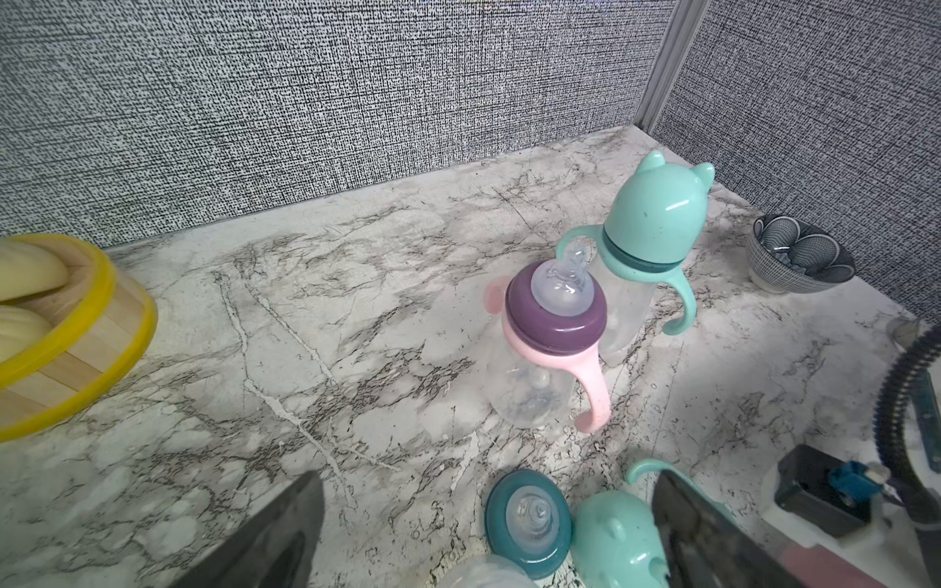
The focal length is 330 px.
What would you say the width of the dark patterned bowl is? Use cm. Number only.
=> 12.0
